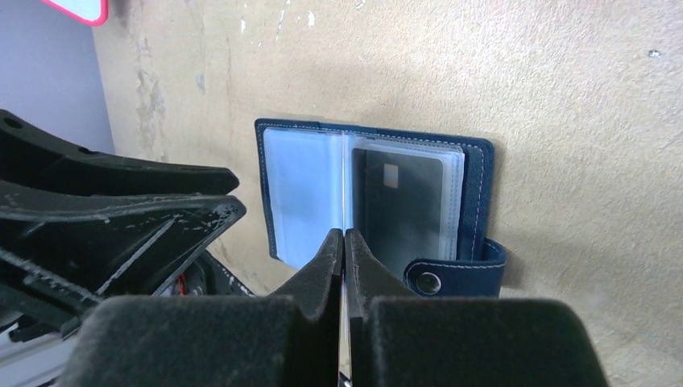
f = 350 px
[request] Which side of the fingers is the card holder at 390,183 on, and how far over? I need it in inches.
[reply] right by 0.9
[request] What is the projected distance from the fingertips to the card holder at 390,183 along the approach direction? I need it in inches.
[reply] 1.3
